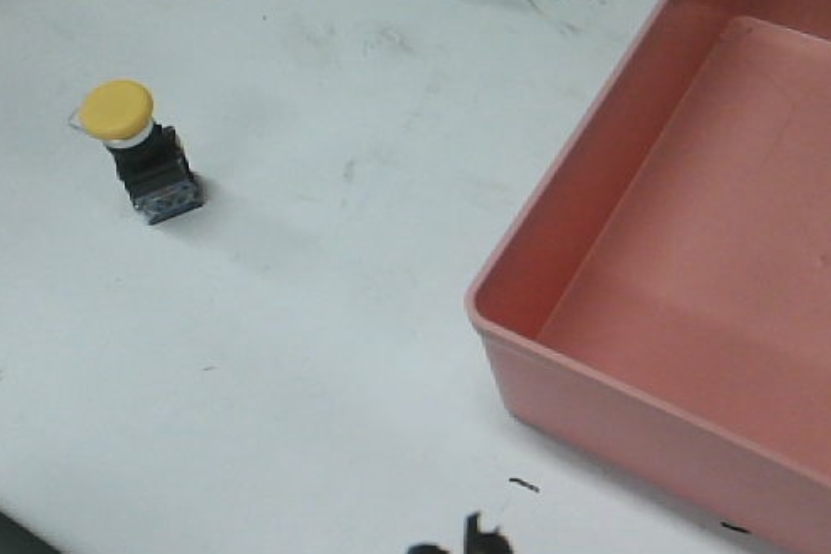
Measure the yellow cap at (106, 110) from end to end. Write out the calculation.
Physical size ≈ 3.8 cm
Edge pixels: (80, 110), (152, 110)
Size in the image = 152 − 80 = 72 px
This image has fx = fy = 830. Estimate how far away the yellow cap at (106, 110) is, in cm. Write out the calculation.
Distance = focal length × physical size ÷ size in the image = 830 × 3.8 ÷ 72 = 43.8 cm
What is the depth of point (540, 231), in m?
0.36
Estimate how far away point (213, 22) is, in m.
0.56
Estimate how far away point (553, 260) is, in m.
0.40
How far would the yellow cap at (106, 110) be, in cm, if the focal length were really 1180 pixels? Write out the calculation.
Distance = focal length × physical size ÷ size in the image = 1180 × 3.8 ÷ 72 = 62.3 cm
